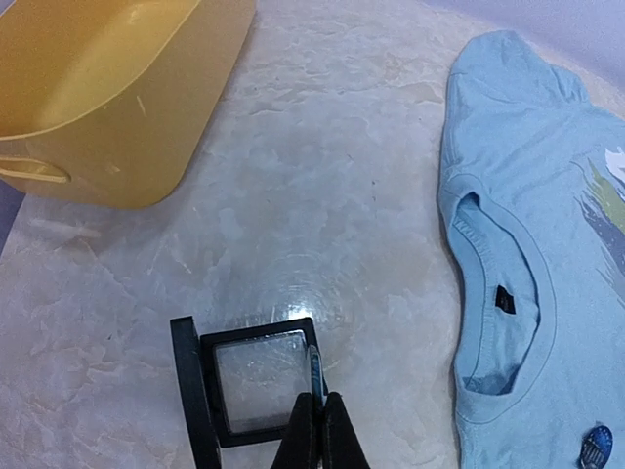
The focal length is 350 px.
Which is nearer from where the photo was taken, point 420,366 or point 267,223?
point 420,366

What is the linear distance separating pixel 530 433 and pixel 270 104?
12.94 inches

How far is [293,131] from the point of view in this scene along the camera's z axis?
0.872ft

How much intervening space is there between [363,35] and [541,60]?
0.765 feet

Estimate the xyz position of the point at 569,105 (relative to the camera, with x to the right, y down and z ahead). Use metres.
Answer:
(0.306, -0.155, 0.312)

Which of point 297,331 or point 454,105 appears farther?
point 454,105

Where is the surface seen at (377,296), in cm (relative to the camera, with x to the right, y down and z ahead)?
(4.2, 4.0, 22.0)

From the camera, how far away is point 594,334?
21.4 centimetres

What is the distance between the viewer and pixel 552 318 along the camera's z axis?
8.50 inches

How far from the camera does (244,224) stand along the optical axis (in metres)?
0.233

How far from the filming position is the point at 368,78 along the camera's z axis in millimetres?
297

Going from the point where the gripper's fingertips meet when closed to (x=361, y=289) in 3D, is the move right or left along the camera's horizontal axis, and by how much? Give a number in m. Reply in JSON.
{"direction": "right", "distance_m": 0.030}

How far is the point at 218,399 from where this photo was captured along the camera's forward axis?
18.6cm

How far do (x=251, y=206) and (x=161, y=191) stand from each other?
64 mm

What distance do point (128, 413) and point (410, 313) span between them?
0.644 ft

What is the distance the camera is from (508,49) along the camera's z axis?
0.343m

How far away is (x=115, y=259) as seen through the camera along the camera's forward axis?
216 mm

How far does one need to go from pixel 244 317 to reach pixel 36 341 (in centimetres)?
16.3

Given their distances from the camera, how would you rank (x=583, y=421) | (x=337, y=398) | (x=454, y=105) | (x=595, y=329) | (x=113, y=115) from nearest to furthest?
(x=337, y=398) < (x=113, y=115) < (x=583, y=421) < (x=595, y=329) < (x=454, y=105)

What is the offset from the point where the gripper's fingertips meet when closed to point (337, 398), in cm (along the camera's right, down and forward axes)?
(0.5, -0.6, -0.7)

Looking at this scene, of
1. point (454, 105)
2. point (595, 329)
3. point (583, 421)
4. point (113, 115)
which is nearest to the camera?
point (113, 115)

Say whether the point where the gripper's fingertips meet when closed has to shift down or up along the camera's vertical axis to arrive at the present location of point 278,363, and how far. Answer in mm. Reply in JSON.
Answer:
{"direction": "down", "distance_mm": 28}

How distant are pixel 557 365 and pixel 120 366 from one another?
0.310 meters

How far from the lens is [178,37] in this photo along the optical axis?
5.76 inches

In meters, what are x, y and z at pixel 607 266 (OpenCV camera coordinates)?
(0.275, 0.029, 0.239)

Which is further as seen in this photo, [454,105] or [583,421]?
[454,105]

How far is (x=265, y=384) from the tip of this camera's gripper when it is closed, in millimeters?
112
